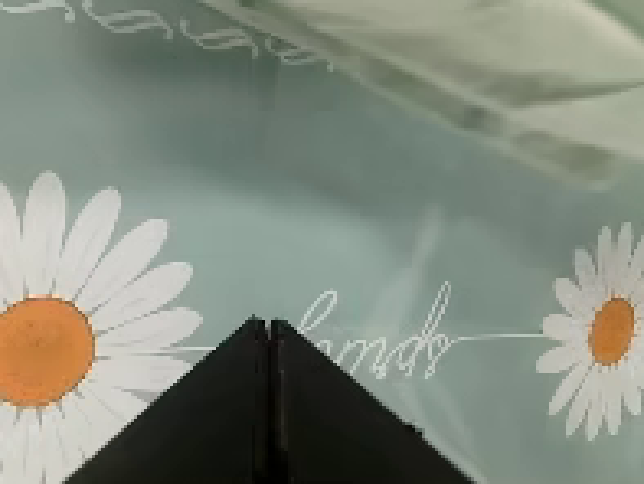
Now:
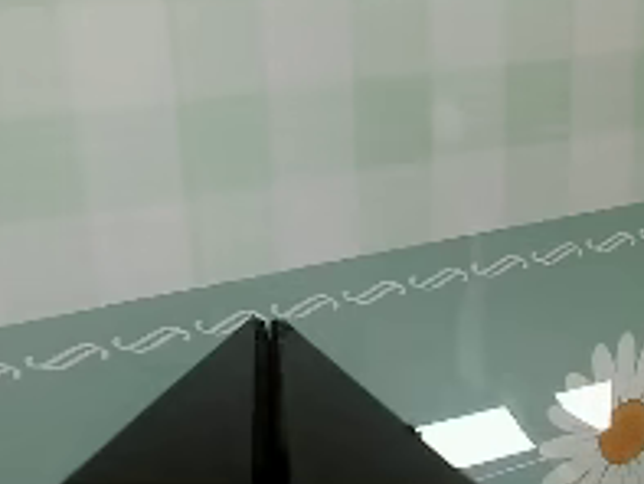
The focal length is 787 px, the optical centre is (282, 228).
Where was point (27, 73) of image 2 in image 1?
out of view
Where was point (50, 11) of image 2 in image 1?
out of view
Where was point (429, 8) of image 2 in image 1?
out of view
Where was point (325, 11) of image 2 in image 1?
out of view
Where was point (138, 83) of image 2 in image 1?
out of view
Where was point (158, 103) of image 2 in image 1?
out of view
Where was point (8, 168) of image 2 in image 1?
out of view
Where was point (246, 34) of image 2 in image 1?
out of view
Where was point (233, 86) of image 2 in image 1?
out of view
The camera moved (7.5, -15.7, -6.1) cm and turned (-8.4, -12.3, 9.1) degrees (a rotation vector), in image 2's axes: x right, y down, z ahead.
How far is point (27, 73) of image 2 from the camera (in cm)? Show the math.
Same point in image 1: out of view, so can't triangulate
Depth by eye ≈ 28.7 cm
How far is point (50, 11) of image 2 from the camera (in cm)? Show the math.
Same point in image 1: out of view, so can't triangulate
Depth by eye ≈ 28.5 cm
